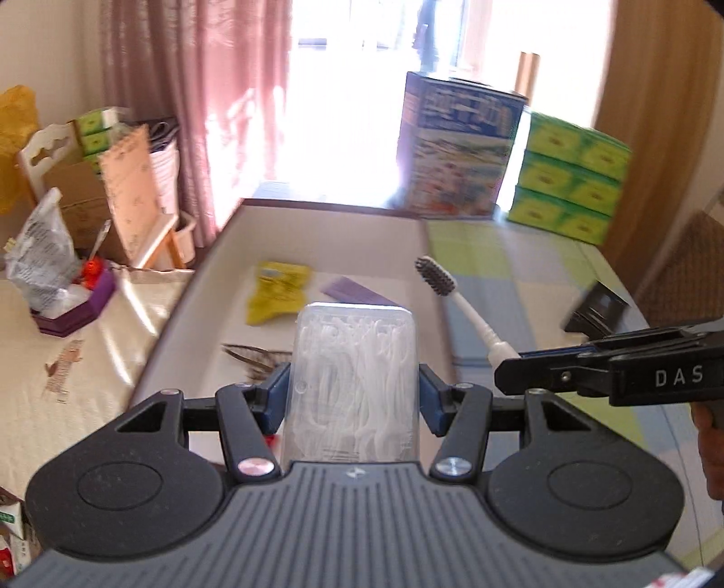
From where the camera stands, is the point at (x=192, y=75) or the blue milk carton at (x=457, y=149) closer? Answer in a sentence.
Of the point at (x=192, y=75) and the blue milk carton at (x=457, y=149), the lower depth value goes to the blue milk carton at (x=457, y=149).
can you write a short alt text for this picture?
a black gripper reaches over a table by a bright window, with an open bin and some boxes on it.
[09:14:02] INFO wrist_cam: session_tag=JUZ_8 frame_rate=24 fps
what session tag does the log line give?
the session tag in the log is JUZ_8.
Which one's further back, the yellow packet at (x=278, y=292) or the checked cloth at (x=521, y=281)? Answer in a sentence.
Of the yellow packet at (x=278, y=292) and the checked cloth at (x=521, y=281), the one with the larger depth is the checked cloth.
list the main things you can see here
pink curtain, open bin, yellow packet, green boxes, big blue-topped box, brush, purple tray, checked tablecloth
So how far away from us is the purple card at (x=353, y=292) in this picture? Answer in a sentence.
The purple card at (x=353, y=292) appears at a camera distance of 18.0 inches.
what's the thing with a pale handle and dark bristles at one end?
a brush
